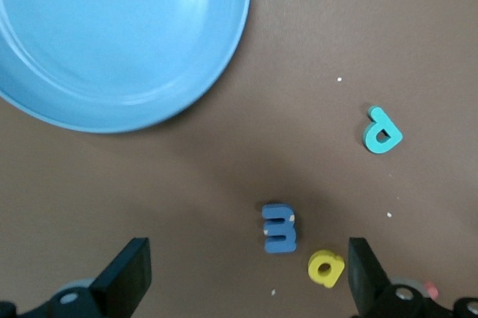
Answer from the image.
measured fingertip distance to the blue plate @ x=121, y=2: 7.2 in
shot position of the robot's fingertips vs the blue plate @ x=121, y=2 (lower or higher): lower
